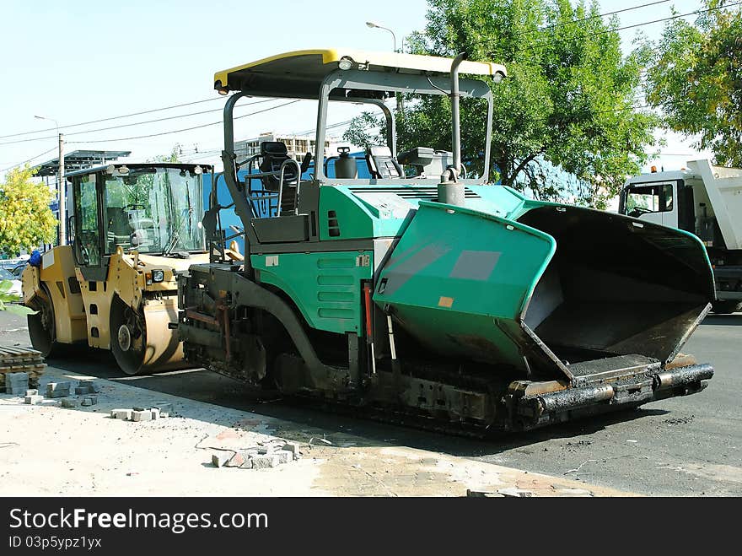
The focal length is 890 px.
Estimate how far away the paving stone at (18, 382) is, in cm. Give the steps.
Endpoints: (5, 384), (28, 384)
Real size ≈ 23.5 cm
Size in pixels = 28 - 5 = 23 px
Depth = focal length · real size / size in pixels = 890 · 23.5 / 23 = 909.3 cm
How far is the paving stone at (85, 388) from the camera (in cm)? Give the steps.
Endpoints: (74, 389), (97, 387)
Real size ≈ 23.1 cm
Size in pixels = √((97 - 74)² + (389 - 387)²) = 23 px
Depth = focal length · real size / size in pixels = 890 · 23.1 / 23 = 893.9 cm
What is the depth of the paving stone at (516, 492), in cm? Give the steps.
Endpoints: (497, 492), (533, 493)
Real size ≈ 19.9 cm
Size in pixels = √((533 - 497)² + (493 - 492)²) = 36 px
Depth = focal length · real size / size in pixels = 890 · 19.9 / 36 = 492.0 cm
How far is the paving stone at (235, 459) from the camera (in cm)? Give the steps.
Endpoints: (228, 467), (245, 451)
Real size ≈ 14.9 cm
Size in pixels = √((245 - 228)² + (467 - 451)²) = 23 px
Depth = focal length · real size / size in pixels = 890 · 14.9 / 23 = 576.6 cm
